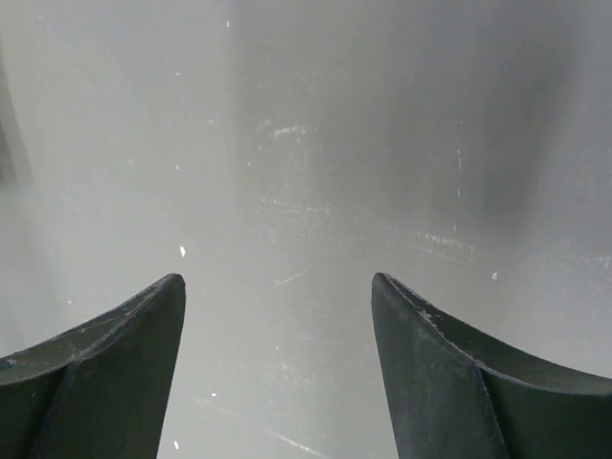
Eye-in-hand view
> How far into the scene is the worktop at pixel (377, 118), counting from the camera? Reply in plain English.
Depth: 0.173 meters.
> What distance separates pixel (370, 277) from the camera? Reply in plain English.
Roughly 0.202 meters.
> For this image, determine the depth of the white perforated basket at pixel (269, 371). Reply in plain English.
I can't find the white perforated basket in this picture.
